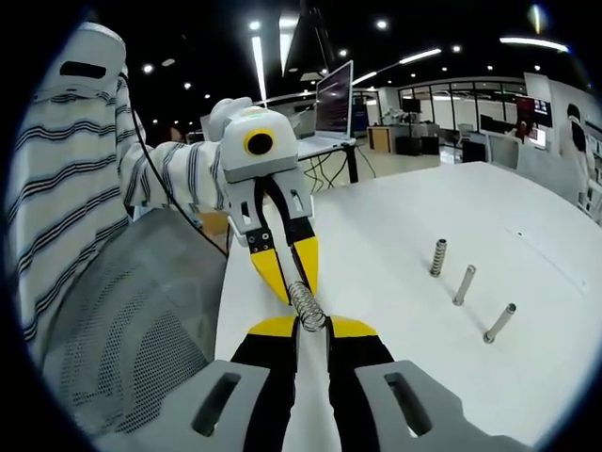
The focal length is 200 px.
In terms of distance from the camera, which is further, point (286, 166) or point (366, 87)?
point (366, 87)

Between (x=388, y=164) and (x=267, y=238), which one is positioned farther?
(x=388, y=164)

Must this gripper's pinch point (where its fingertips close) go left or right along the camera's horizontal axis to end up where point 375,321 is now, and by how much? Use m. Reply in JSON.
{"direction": "right", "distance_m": 0.074}

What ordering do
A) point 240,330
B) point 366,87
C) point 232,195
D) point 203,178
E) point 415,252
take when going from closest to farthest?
point 232,195, point 240,330, point 203,178, point 415,252, point 366,87

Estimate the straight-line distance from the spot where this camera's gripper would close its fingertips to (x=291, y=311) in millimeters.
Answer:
131

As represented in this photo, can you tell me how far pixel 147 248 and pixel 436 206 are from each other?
59.8 centimetres

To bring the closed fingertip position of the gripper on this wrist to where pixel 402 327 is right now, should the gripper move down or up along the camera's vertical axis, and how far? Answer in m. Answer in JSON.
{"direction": "down", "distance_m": 0.049}

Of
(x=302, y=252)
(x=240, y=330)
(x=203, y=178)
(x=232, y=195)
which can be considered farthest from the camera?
(x=203, y=178)

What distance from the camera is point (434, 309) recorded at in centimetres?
19.6

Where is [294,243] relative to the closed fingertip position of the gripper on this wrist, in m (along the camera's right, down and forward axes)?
(-0.016, -0.051, 0.039)

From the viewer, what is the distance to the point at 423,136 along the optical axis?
3993mm

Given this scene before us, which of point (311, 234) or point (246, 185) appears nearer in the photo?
point (311, 234)

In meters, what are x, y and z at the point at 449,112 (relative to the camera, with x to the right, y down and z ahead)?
(4.050, -3.403, 3.950)

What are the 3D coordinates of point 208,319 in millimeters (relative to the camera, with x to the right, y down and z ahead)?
(-161, 143, 267)

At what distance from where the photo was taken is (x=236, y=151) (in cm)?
15.7

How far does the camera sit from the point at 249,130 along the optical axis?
0.15 m

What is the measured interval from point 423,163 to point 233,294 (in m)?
4.21

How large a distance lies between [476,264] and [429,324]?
147 mm

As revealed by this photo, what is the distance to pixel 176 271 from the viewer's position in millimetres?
275

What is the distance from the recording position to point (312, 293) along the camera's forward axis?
0.494 ft

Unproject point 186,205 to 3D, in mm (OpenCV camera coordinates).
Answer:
(-201, -40, 283)

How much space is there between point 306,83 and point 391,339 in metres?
6.54

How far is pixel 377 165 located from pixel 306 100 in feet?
12.07

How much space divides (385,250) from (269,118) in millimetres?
267

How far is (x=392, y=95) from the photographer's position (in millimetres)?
4891

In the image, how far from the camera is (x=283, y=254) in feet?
1.19

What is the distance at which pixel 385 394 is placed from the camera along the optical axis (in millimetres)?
41
